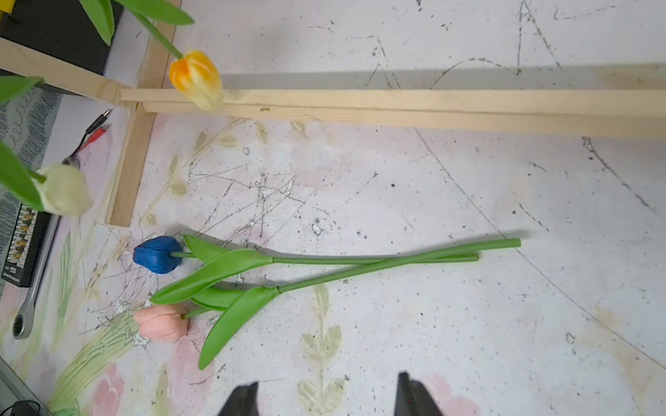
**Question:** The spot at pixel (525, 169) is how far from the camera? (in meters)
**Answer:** 0.253 m.

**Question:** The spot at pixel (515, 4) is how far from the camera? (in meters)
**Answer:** 0.271 m.

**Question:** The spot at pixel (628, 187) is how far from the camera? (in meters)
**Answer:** 0.225 m.

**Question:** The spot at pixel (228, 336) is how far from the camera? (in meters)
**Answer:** 0.347 m.

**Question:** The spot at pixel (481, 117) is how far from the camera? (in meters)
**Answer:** 0.238 m.

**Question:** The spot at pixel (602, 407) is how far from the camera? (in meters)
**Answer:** 0.218 m.

